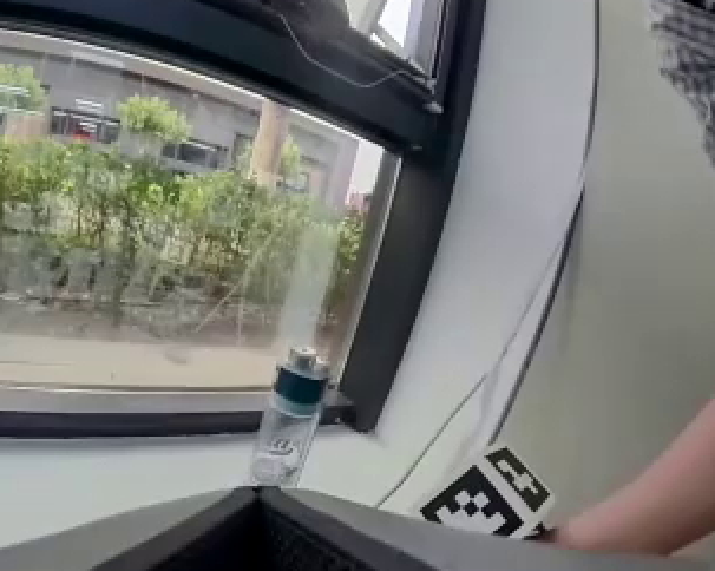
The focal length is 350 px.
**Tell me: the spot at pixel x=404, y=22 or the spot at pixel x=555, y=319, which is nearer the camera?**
spot at pixel x=555, y=319

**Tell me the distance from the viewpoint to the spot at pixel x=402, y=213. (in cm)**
79

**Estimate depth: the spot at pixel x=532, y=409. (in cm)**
57

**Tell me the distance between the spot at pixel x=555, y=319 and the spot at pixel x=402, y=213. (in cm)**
37

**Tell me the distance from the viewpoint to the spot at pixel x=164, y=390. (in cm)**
57

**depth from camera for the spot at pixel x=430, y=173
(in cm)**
75

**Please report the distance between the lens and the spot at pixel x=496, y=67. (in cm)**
69

